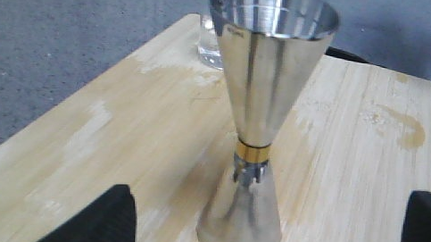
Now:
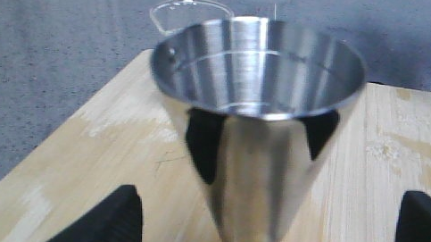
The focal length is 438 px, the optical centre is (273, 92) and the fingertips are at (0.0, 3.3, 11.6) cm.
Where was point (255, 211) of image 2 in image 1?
[260, 102]
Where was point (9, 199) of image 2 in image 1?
[80, 107]
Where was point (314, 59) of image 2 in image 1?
[309, 15]
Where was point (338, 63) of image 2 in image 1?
[322, 17]
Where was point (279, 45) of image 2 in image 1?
[288, 5]
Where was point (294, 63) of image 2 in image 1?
[296, 17]
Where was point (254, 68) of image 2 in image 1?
[271, 18]
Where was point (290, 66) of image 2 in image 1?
[293, 19]
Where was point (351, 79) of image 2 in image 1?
[328, 24]
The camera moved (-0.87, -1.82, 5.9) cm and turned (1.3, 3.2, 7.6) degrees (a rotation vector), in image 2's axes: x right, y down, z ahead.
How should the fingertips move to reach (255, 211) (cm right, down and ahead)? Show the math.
Same point in image 1: (260, 102)
Lens distortion: small
Corrected for the turn = (260, 102) rotated by (-1.3, -3.2, -7.6) degrees = (238, 115)
Shift in y = 115 - 211 = -96 px
Pixels from centre = 115 - 92 = 23 px
Depth = (focal length * move down - pixels from centre * move ahead) / shift = (438 * (-1.82) - 23 * 5.9) / (-96) = (-797.16 - 135.7) / (-96) = -932.86 / (-96) = 9.7 cm
Right of the camera = (x - centre x) * depth / focal length = (255 - 273) * 9.7 / 438 = -0.4 cm
Down from the camera = (y - centre y) * depth / focal length = (211 - 92) * 9.7 / 438 = 2.6 cm
From the fingertips = (right, down, depth) - fingertips = (-0.4, 2.6, 9.7) - (0.0, 3.3, 11.6) = (-0.4, -0.7, -1.9) cm
Between the fingers? maybe
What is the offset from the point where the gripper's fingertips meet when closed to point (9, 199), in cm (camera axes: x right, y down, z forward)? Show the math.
Same point in image 1: (80, 107)
Lens distortion: small
Corrected for the turn = (80, 107) rotated by (-1.3, -3.2, -7.6) degrees = (54, 145)
Shift in y = 145 - 199 = -54 px
Pixels from centre = 145 - 92 = 53 px
Depth = (focal length * move down - pixels from centre * move ahead) / shift = (438 * (-1.82) - 53 * 5.9) / (-54) = (-797.16 - 312.7) / (-54) = -1109.86 / (-54) = 20.6 cm
Right of the camera = (x - centre x) * depth / focal length = (9 - 273) * 20.6 / 438 = -12.4 cm
Down from the camera = (y - centre y) * depth / focal length = (199 - 92) * 20.6 / 438 = 5.0 cm
From the fingertips = (right, down, depth) - fingertips = (-12.4, 5.0, 20.6) - (0.0, 3.3, 11.6) = (-12.4, 1.7, 9.0) cm
Between the fingers? no
